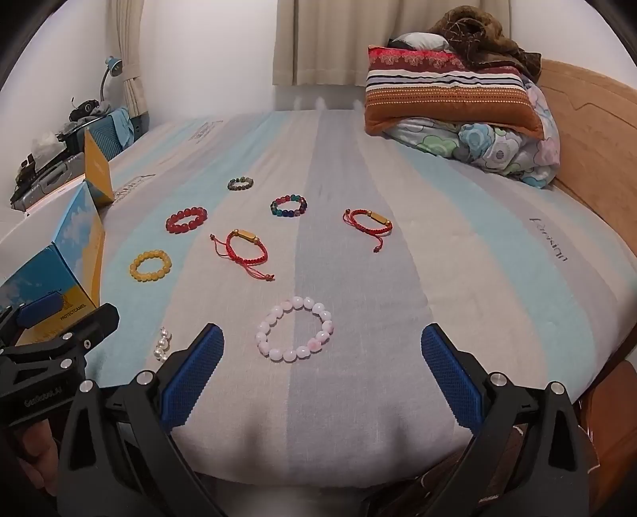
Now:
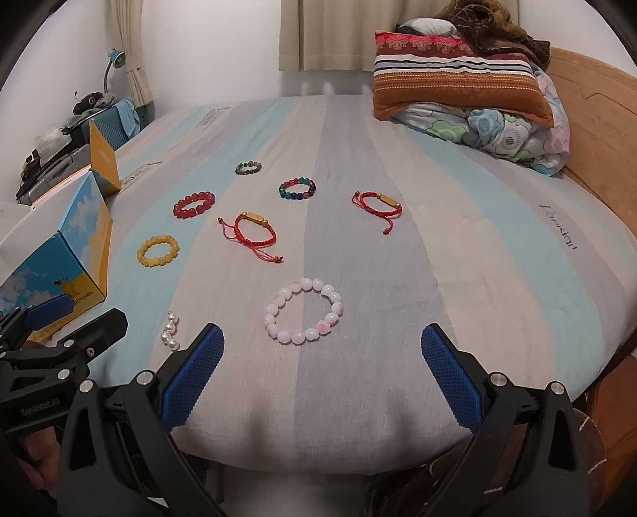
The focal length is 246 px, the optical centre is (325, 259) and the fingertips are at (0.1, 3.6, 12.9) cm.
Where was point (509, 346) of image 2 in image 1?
[498, 359]
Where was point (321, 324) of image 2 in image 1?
[313, 342]
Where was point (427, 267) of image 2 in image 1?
[417, 284]
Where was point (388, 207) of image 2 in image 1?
[379, 224]
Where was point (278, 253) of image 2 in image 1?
[270, 271]
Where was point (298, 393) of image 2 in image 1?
[290, 410]
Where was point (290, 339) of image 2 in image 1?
[282, 357]
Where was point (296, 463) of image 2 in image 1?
[289, 477]
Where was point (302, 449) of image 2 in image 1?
[295, 464]
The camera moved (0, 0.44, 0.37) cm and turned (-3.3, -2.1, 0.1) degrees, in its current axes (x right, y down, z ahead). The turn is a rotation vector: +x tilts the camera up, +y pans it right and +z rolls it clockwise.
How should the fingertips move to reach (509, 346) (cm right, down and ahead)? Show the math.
In image 1: (498, 359)
Lens distortion: too large to triangulate
Depth ≈ 18.7 cm
Right of the camera ≈ 18.9 cm
Down from the camera ≈ 8.9 cm
Offset = (right, down, depth) - fingertips = (18.9, 8.9, 18.7) - (0.1, 3.6, 12.9) = (18.8, 5.3, 5.8) cm
Would closing now pinch that exact spot? no
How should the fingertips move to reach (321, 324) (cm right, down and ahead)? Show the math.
In image 1: (313, 342)
Lens distortion: small
Corrected for the turn = (313, 342) rotated by (3.3, 2.1, -0.1) degrees = (322, 326)
Parallax in y = 326 - 324 = 2 px, too small to triangulate
Depth ≈ 21.2 cm
Right of the camera ≈ -0.3 cm
Down from the camera ≈ 5.8 cm
Offset = (right, down, depth) - fingertips = (-0.3, 5.8, 21.2) - (0.1, 3.6, 12.9) = (-0.4, 2.2, 8.3) cm
Would closing now pinch that exact spot? no
